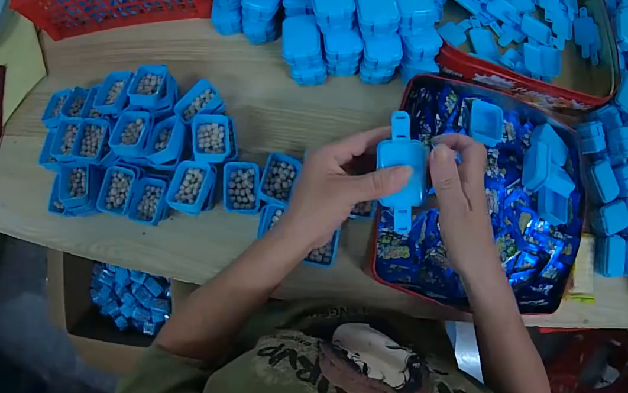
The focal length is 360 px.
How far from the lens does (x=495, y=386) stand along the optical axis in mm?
298

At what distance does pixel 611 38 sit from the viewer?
0.395 metres

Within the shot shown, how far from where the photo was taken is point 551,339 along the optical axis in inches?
37.77

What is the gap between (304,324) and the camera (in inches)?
15.13

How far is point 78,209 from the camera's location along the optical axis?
39.4 cm

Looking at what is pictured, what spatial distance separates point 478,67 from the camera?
40.2 centimetres

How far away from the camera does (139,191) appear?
41.7 centimetres

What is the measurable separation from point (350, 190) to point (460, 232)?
95mm

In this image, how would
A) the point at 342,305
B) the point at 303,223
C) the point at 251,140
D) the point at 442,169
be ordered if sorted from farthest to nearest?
the point at 251,140 > the point at 342,305 > the point at 303,223 > the point at 442,169

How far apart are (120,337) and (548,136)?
126.6 centimetres

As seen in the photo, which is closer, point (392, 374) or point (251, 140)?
point (392, 374)

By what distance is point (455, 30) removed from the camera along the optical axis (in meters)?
0.456

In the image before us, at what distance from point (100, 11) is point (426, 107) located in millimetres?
520

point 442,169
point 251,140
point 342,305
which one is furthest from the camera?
point 251,140

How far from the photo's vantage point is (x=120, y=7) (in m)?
0.455

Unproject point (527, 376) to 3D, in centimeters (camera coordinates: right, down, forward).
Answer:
(21.2, 18.0, 28.5)

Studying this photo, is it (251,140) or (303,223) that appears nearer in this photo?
(303,223)

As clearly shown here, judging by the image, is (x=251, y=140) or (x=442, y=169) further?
(x=251, y=140)

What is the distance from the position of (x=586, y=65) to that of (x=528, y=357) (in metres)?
0.481

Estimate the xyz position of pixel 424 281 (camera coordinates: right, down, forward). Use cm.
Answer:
(12.8, 9.9, 40.2)

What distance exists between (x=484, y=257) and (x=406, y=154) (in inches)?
4.28

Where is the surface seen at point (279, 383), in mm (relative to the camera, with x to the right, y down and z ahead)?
(-28, 135, 239)

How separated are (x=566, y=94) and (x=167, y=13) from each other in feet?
1.950
